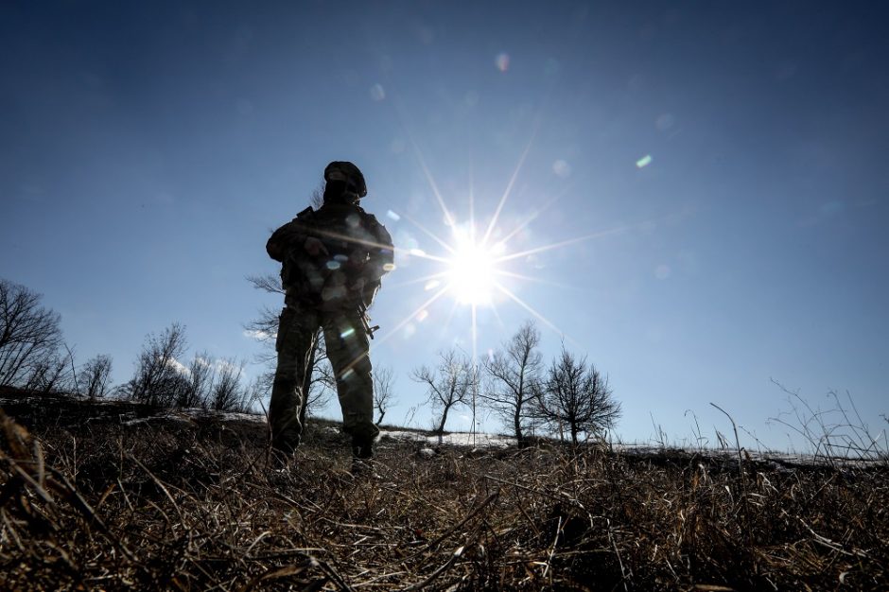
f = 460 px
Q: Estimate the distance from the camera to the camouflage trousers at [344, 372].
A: 2.53 m.
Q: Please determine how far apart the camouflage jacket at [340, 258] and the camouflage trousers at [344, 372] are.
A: 0.69 m.
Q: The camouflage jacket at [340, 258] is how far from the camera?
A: 2.77 m.
